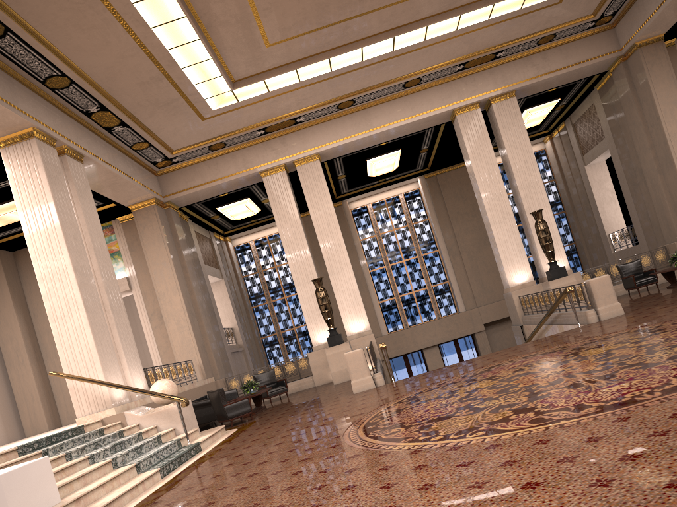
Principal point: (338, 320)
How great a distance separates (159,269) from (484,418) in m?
12.7

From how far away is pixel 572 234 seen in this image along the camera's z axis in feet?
76.8

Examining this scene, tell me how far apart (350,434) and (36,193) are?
7606 millimetres

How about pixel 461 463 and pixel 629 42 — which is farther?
pixel 629 42

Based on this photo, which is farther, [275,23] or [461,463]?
[275,23]

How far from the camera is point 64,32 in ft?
31.8

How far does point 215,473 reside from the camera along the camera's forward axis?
22.9 ft

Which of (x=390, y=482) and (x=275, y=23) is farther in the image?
(x=275, y=23)

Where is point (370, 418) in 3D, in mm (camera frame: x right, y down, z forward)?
(421, 1288, 7651)

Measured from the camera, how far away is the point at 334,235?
16635 millimetres

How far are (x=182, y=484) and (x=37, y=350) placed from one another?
40.5 feet

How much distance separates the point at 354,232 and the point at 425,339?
5137 mm

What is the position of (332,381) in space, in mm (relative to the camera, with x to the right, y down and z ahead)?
(-157, 1721, 16236)

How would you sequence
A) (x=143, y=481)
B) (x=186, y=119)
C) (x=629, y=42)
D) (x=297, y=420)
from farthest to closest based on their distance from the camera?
(x=629, y=42)
(x=186, y=119)
(x=297, y=420)
(x=143, y=481)

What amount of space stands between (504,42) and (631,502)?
15.3 metres

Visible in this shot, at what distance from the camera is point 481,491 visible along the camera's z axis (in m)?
3.46

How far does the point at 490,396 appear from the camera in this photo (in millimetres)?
6583

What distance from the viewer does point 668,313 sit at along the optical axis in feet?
29.9

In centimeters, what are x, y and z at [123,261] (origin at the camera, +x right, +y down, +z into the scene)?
(-631, -172, 1709)

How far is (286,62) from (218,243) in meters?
10.4

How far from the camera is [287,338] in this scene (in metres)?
24.1

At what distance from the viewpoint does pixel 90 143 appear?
1271 centimetres

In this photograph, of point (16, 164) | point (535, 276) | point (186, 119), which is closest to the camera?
point (16, 164)
